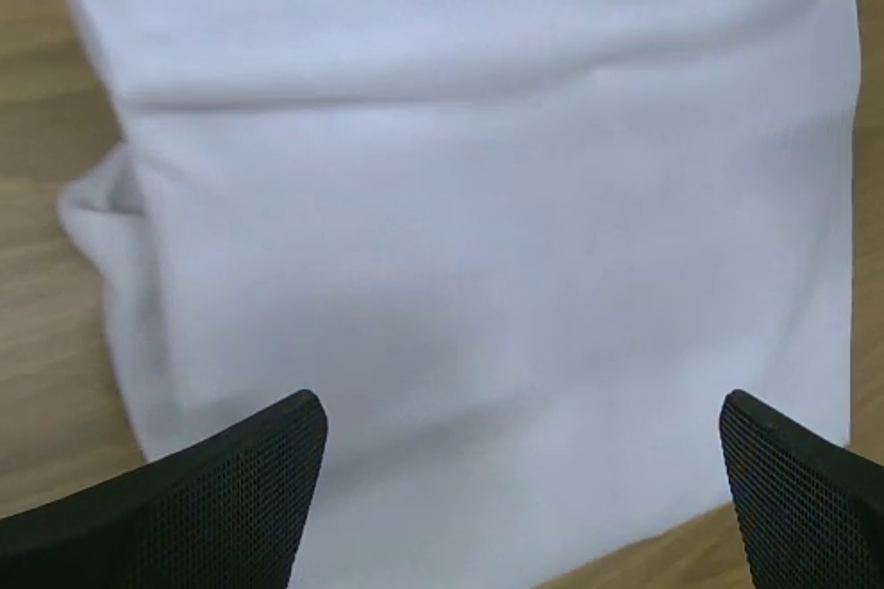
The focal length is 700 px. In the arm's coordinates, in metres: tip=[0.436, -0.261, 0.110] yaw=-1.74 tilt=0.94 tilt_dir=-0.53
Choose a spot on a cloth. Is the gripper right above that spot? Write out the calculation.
Cloth: pixel (497, 179)
Going straight down, the gripper lands at: (420, 373)
Offset right in the image ≈ 0.024 m
Offset up in the image ≈ 0.061 m
Image right, in the arm's axes = (cos(yaw), sin(yaw)) = (cos(-1.74), sin(-1.74)) = (-0.168, -0.986)
Image up, in the arm's axes = (-sin(yaw), cos(yaw)) = (0.986, -0.168)
Move = offset right × image right + offset up × image up = 0.024 × (-0.168, -0.986) + 0.061 × (0.986, -0.168) = (0.056, -0.034) m
Target = tip + move = (0.436, -0.261) + (0.056, -0.034) = (0.492, -0.295) m
Length of the move = √(0.056² + (-0.034)²) = 0.066 m
Lined up (within 0.02 m)? 0.066 ≥ 0.02, so no
